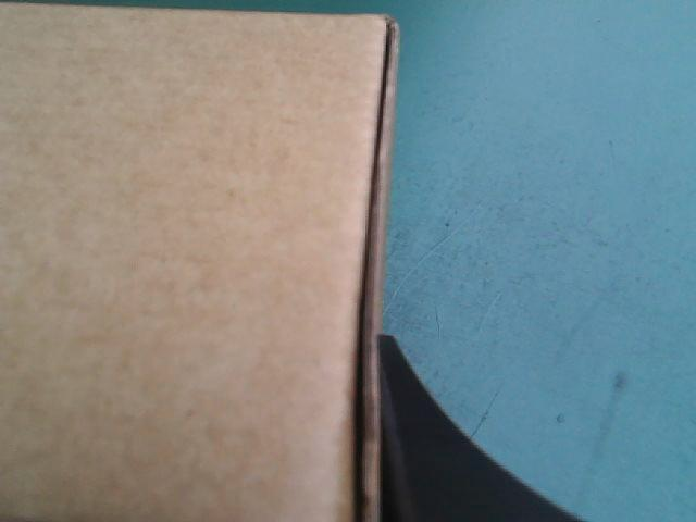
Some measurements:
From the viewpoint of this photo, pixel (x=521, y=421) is 26.5cm away.
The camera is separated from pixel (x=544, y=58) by 35.5cm.
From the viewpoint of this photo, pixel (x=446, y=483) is 6.8cm away.
